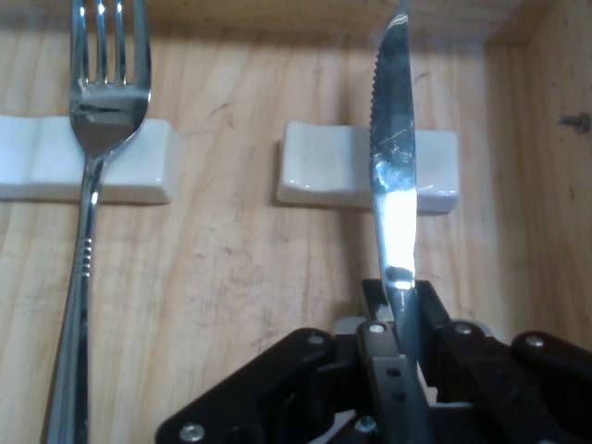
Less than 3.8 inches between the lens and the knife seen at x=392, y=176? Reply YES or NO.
NO
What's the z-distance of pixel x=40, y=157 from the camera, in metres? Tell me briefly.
Relative to the camera, pixel x=40, y=157 sits at a depth of 0.226 metres.
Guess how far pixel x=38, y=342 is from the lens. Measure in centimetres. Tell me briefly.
From the viewpoint of this photo, pixel x=38, y=342 is 21.5 centimetres away.
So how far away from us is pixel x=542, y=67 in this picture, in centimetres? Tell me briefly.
The z-distance from the camera to pixel x=542, y=67 is 25.0 centimetres.
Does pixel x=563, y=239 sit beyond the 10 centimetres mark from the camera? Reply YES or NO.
YES
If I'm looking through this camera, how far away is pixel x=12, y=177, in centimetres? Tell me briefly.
Relative to the camera, pixel x=12, y=177 sits at a depth of 22.4 centimetres.
